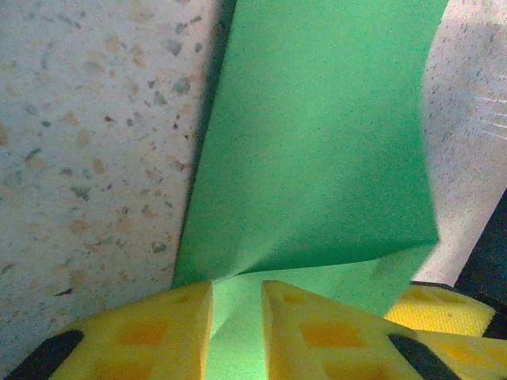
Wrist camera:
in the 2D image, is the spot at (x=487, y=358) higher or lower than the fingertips The spot at (x=487, y=358) is lower in the 2D image.
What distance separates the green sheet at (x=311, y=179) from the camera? I'd estimate 4.1 inches.
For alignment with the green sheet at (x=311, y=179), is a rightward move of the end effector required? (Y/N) Y
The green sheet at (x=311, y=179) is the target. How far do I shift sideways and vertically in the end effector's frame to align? It's 0.9 inches right and 0.9 inches up in the gripper's frame.
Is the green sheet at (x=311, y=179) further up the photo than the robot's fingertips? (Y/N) Y.
